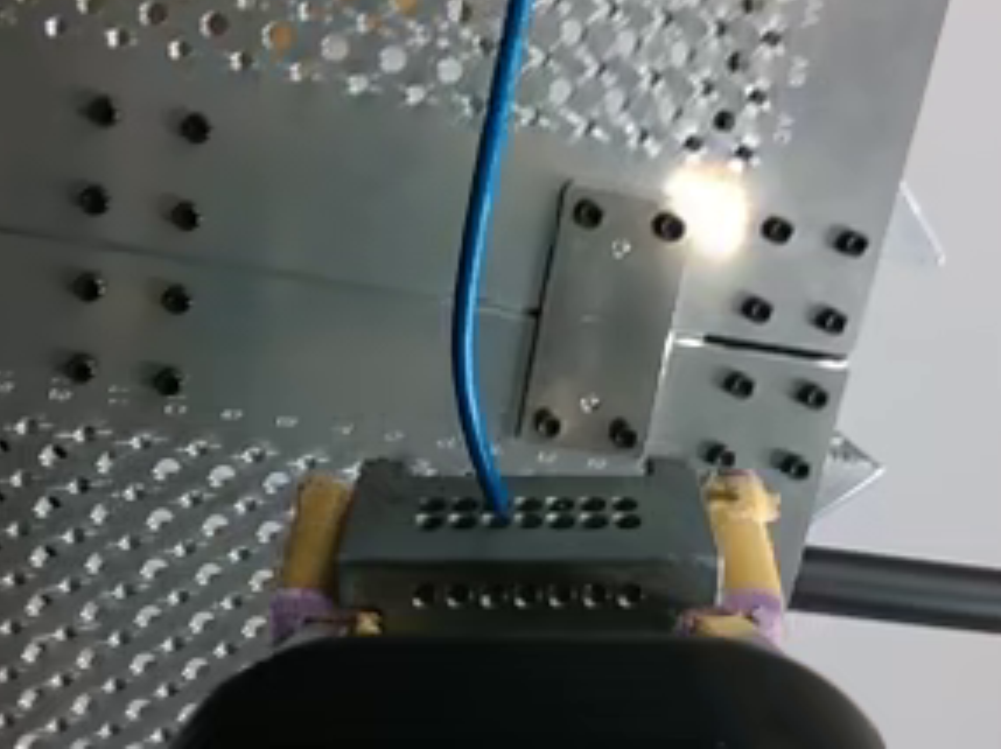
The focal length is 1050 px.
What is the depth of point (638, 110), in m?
0.376
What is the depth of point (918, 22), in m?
0.379
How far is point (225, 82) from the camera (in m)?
0.359
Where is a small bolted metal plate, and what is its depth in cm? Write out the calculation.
Location: (603, 330)
Edges: (579, 449), (629, 199)
Span in the image = sqrt((629 - 579)^2 + (449 - 199)^2) = 255 px
Real span: about 9.6 cm
Depth = focal length * real span / span in the image = 1050 * 9.6 / 255 = 39.5 cm
